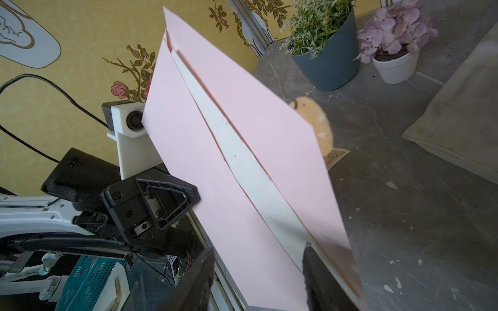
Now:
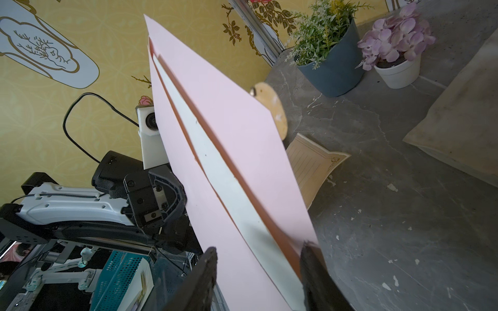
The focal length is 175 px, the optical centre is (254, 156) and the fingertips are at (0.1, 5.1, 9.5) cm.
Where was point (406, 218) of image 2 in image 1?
[407, 217]
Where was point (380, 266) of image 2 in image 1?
[382, 267]
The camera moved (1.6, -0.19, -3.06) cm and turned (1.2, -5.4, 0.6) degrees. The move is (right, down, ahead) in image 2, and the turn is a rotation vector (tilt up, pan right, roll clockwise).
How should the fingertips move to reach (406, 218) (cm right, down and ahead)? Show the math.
In image 1: (407, 217)
Lens distortion: small
Corrected for the turn = (407, 217) rotated by (-1.2, 5.4, -0.6) degrees = (441, 225)
Disparity in x = 441 - 406 = 35 px
Pixels from centre = 441 - 254 = 187 px
Depth = (focal length * move right - pixels from centre * move ahead) / disparity = (175 * 1.6 - 187 * (-3.06)) / 35 = (280 - (-572.22)) / 35 = 852.22 / 35 = 24.3 cm
Right of the camera ≈ 21.2 cm
Down from the camera ≈ 8.0 cm
Offset = (right, down, depth) - fingertips = (21.2, 8.0, 24.3) - (0.1, 5.1, 9.5) = (21.1, 2.9, 14.8) cm
Is that point where the fingertips would close? no
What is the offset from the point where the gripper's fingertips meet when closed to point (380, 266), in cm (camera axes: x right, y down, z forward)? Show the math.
In image 1: (382, 267)
Lens distortion: small
Corrected for the turn = (382, 267) rotated by (-1.2, 5.4, -0.6) degrees = (413, 280)
Disparity in x = 413 - 380 = 33 px
Pixels from centre = 413 - 254 = 159 px
Depth = (focal length * move right - pixels from centre * move ahead) / disparity = (175 * 1.6 - 159 * (-3.06)) / 33 = (280 - (-486.54)) / 33 = 766.54 / 33 = 23.2 cm
Right of the camera ≈ 16.8 cm
Down from the camera ≈ 13.6 cm
Offset = (right, down, depth) - fingertips = (16.8, 13.6, 23.2) - (0.1, 5.1, 9.5) = (16.7, 8.5, 13.7) cm
Is that point where the fingertips would close? no
